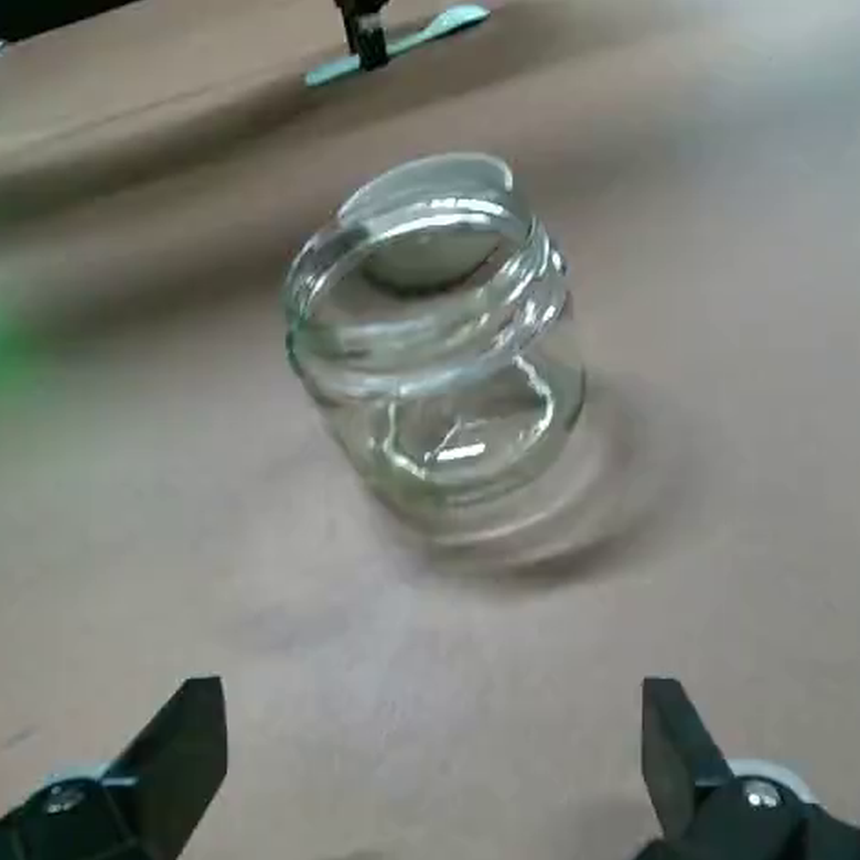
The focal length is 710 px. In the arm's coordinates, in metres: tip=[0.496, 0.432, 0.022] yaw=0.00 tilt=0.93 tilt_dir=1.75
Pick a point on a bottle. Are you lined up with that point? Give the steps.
Bottle: at (436, 344)
Where the gripper would land, going straight down: (464, 728)
Gap right in the picture: about 0.007 m, after correcting for the viewing angle (in raw pixels, the point is left of the landing spot)
Gap up in the picture: about 0.075 m
Picture right, in the arm's axes = (cos(yaw), sin(yaw)) = (cos(0.00), sin(0.00)) = (1.000, 0.000)
Picture up, in the arm's axes = (-sin(yaw), cos(yaw)) = (0.000, 1.000)
Move = gap right * picture right + gap up * picture up = 0.007 * (1.000, 0.000) + 0.075 * (0.000, 1.000) = (0.007, 0.075) m
Goal = tip + move = (0.496, 0.432) + (0.007, 0.075) = (0.503, 0.507) m
Distance to move = sqrt(0.007^2 + 0.075^2) = 0.075 m
Lined up (within 0.02 m)? 0.075 >= 0.02, so no
